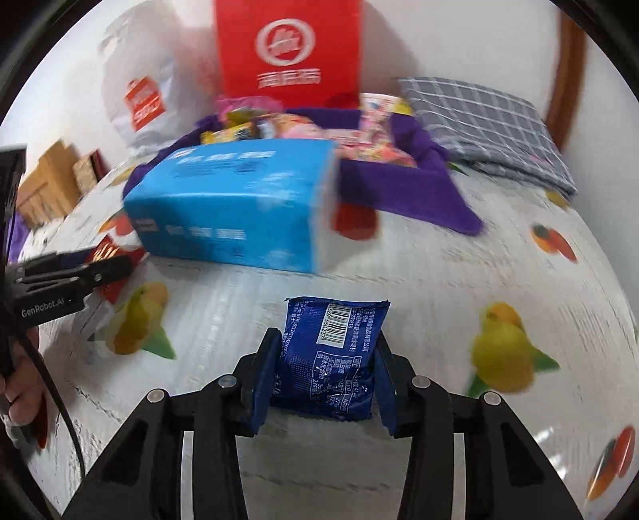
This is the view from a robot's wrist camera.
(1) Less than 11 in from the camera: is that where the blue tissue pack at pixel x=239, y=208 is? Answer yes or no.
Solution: Yes.
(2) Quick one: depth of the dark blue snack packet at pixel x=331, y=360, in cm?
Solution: Its depth is about 10.1 cm.
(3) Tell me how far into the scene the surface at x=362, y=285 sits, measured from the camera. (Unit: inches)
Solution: It's about 6.0 in away.
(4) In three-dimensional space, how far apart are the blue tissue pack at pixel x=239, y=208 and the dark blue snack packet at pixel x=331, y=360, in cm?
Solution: I'd say 9.2 cm.
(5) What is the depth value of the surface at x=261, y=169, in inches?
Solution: 5.2 in from the camera.
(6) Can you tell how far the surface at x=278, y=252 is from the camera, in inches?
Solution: That's 5.7 in.
